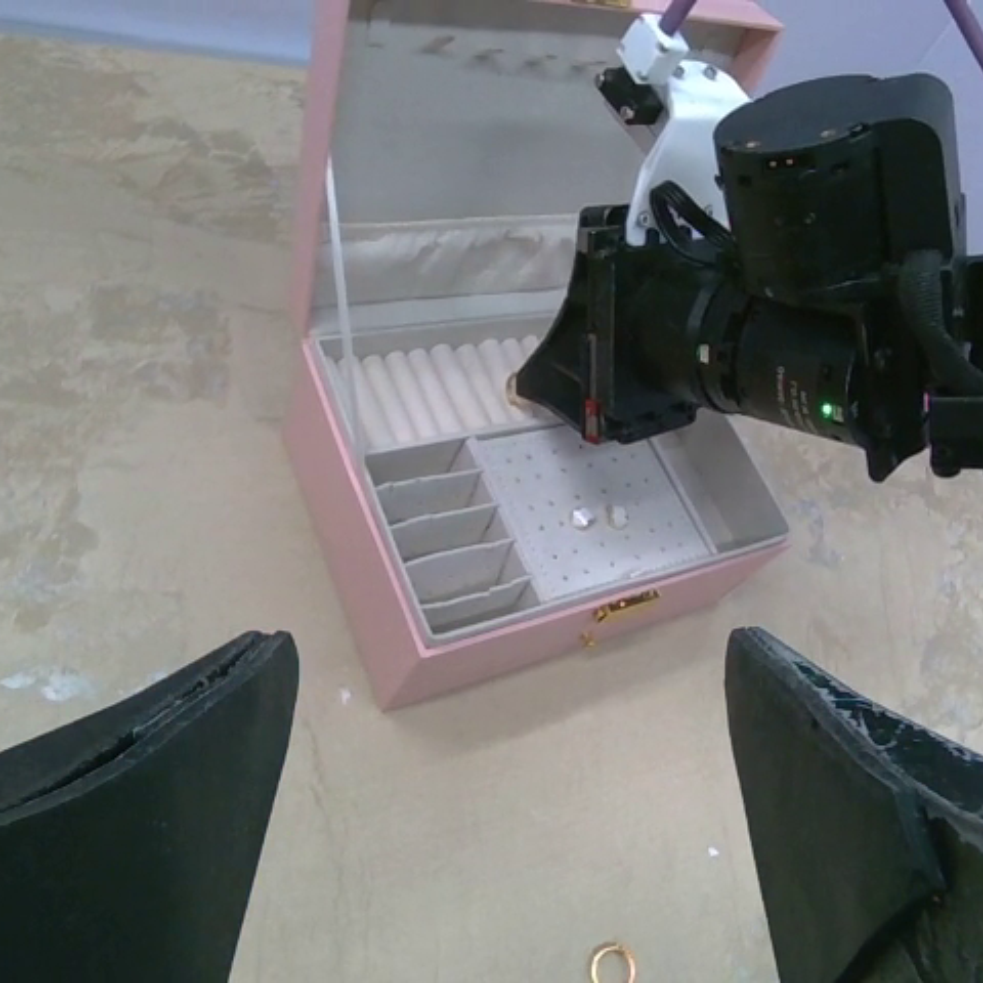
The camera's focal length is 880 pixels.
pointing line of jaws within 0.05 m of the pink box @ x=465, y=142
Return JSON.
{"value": false}

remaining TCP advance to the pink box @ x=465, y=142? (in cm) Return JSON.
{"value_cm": 32.0}

